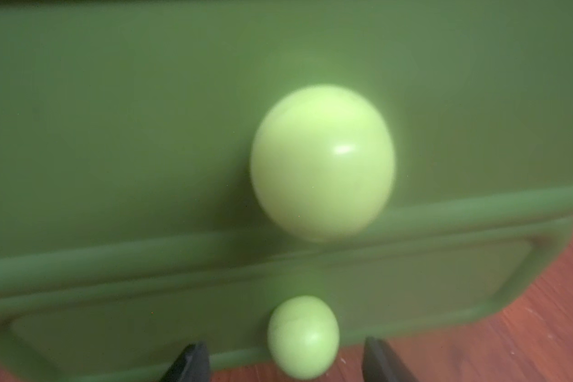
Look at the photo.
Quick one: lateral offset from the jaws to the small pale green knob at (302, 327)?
Right 0.3 centimeters.

